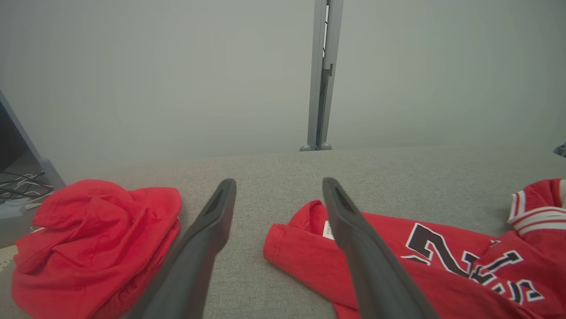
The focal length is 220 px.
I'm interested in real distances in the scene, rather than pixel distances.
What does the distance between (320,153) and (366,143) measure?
379mm

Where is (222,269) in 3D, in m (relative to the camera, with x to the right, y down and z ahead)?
(-0.066, 0.108, 0.236)

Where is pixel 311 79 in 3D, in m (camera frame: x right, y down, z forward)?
(0.089, -0.271, 0.653)

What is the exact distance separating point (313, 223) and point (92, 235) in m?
0.26

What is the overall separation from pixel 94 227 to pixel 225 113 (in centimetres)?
51.6

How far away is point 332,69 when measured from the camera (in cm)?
64.6

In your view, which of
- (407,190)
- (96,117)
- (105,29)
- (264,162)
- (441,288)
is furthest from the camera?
(96,117)

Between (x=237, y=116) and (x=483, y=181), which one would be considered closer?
(x=483, y=181)

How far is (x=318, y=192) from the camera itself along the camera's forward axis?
1.118ft

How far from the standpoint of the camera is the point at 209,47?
0.59m

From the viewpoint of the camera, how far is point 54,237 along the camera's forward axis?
0.24 metres

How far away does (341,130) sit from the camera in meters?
0.76

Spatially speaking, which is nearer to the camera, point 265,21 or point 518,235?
point 518,235

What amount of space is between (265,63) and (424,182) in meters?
0.51

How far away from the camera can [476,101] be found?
2.317 feet

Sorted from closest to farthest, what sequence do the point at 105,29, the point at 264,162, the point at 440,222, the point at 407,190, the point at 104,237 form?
the point at 104,237, the point at 440,222, the point at 407,190, the point at 264,162, the point at 105,29

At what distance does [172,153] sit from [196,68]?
0.31 metres

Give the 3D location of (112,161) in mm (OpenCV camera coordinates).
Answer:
(-610, -29, 769)

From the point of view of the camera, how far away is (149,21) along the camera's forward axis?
54.6cm

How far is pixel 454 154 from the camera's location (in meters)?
0.45

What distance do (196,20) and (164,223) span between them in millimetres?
550

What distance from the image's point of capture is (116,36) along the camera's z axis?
0.56 meters
